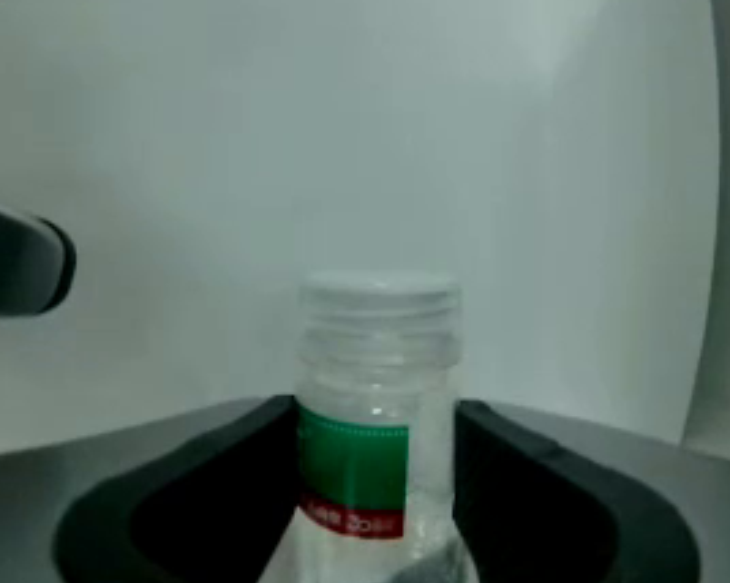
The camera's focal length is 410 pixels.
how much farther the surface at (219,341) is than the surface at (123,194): 0.046m
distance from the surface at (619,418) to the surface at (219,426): 0.379m
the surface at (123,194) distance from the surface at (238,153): 0.063m
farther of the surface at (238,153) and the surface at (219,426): the surface at (238,153)
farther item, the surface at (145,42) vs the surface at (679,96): the surface at (679,96)
